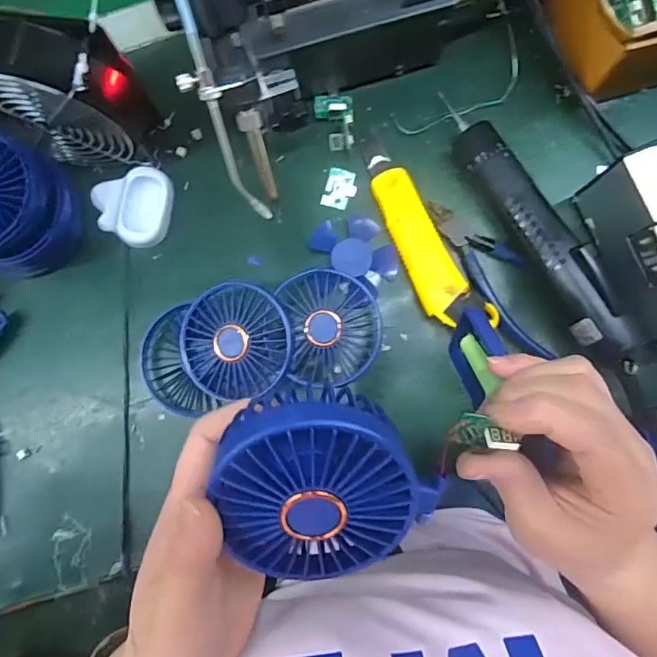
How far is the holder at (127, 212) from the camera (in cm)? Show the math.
Endpoints: (91, 200), (174, 200)
Real size ≈ 6.6 cm
Size in pixels = 174 - 91 = 83 px
Focal length ≈ 510 px
Distance = focal length · real size / size in pixels = 510 · 6.6 / 83 = 40.6 cm
